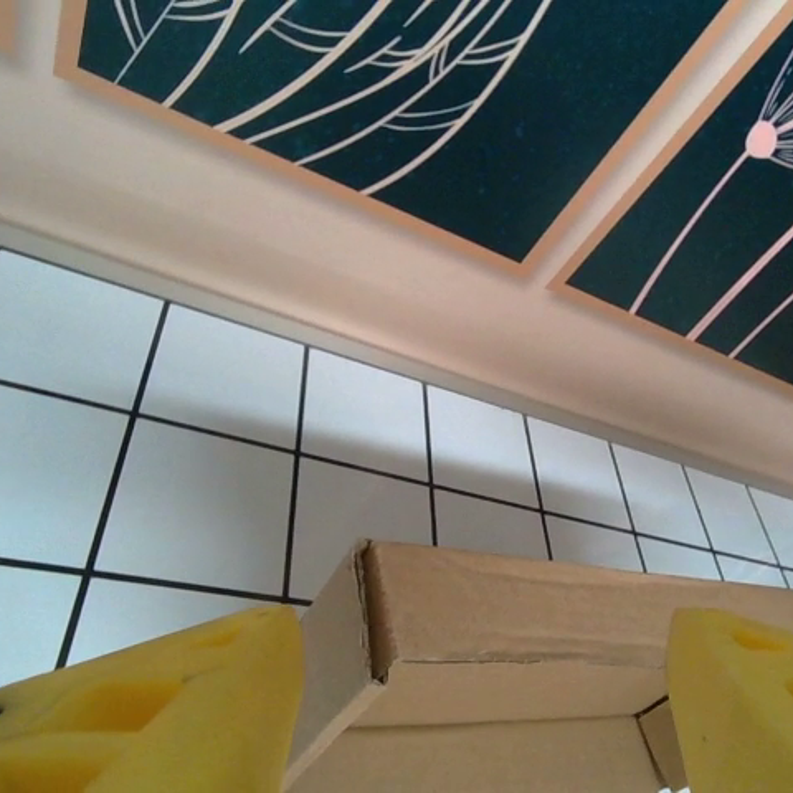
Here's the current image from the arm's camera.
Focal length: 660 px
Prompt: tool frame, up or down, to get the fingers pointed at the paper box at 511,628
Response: down

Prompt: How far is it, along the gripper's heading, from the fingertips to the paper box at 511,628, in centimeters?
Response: 10 cm

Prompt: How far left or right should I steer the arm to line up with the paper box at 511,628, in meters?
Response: 0.01 m to the right

